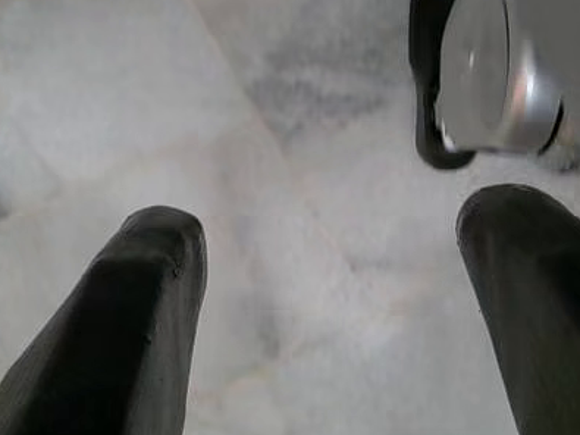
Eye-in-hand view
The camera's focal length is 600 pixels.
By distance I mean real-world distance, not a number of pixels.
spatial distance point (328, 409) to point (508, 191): 60.9 cm
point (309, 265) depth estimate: 62.2 cm
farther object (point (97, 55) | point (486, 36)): point (97, 55)
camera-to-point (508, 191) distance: 9.7 cm
